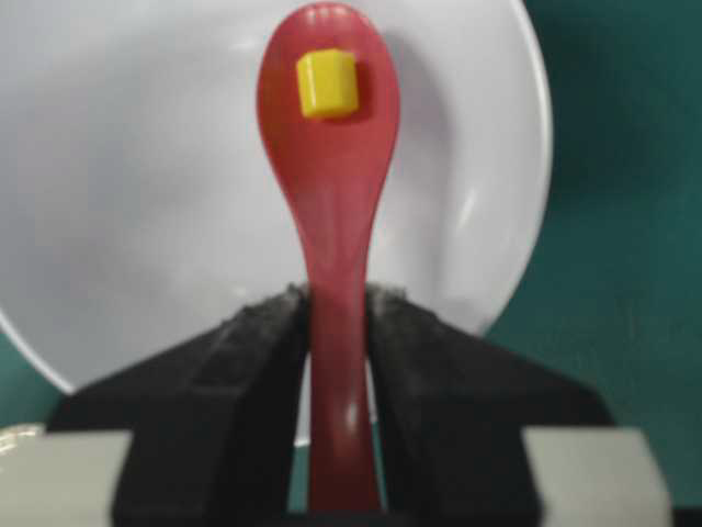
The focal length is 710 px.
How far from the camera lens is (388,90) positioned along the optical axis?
0.577 feet

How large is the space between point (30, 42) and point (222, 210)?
7.2cm

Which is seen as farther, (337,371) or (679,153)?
(679,153)

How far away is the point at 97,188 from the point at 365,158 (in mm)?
88

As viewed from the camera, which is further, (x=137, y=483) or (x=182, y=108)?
(x=182, y=108)

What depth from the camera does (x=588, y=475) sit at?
2.93 inches

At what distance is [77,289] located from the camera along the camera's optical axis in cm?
20.2

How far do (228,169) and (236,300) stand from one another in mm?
42

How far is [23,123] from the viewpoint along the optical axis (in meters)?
0.194

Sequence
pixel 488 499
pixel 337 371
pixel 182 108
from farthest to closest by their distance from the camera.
pixel 182 108 > pixel 337 371 > pixel 488 499

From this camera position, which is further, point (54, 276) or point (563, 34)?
point (563, 34)

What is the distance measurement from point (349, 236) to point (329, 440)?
4.8cm

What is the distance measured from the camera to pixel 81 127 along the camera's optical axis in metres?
0.207

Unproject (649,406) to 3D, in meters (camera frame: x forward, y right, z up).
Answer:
(0.229, 0.097, -0.043)

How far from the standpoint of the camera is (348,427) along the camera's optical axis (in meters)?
0.152

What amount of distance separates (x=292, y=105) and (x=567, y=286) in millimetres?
111

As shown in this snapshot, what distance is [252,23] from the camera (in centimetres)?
21.6

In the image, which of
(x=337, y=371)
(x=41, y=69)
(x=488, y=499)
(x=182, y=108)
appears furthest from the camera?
(x=182, y=108)

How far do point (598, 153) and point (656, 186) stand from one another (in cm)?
2.1

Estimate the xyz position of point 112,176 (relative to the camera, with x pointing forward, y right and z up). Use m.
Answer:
(0.216, -0.071, 0.030)

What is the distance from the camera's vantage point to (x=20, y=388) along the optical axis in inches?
9.76

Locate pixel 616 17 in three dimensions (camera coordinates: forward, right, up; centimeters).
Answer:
(22.7, 8.6, 8.2)

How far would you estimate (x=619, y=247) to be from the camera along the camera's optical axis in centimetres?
22.9
